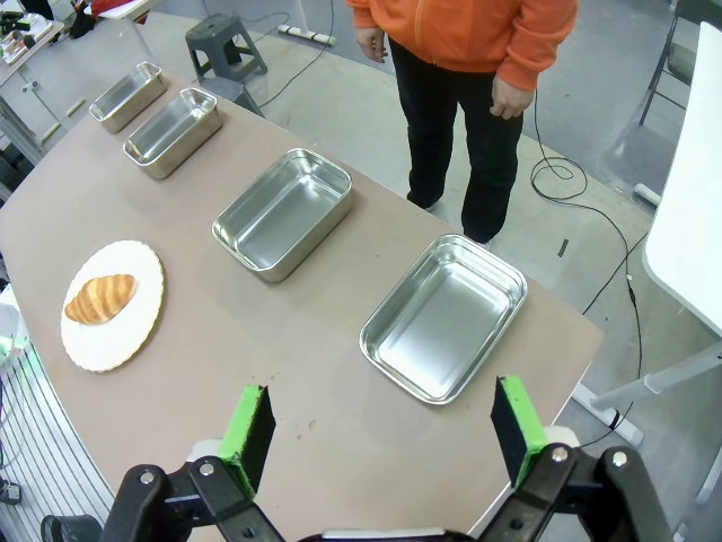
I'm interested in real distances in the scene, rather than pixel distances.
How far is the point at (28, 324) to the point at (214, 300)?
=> About 16.9 in
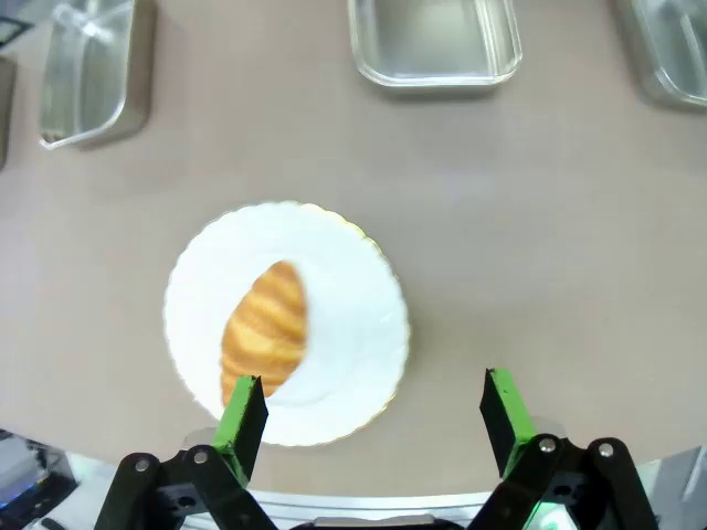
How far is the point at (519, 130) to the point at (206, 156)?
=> About 11.1 in
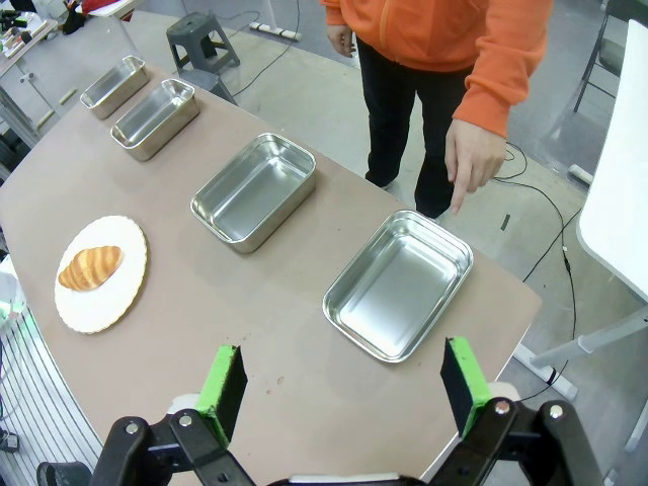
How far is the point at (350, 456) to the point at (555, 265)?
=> About 53.3 in
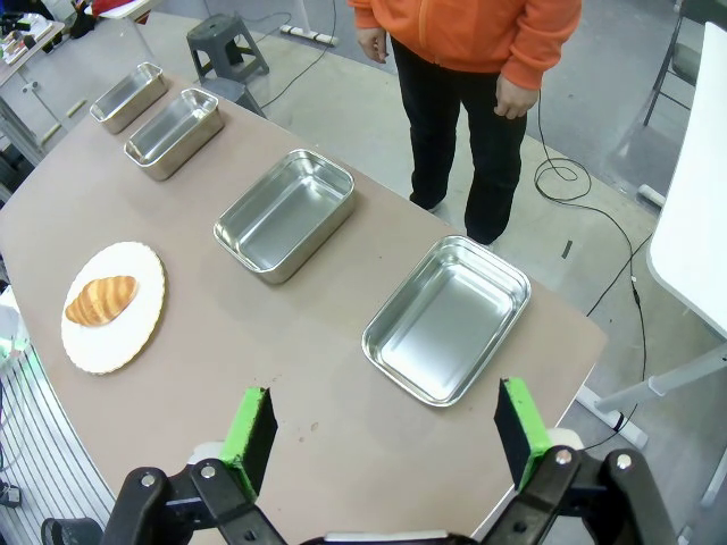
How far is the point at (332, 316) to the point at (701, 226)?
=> About 23.5 in
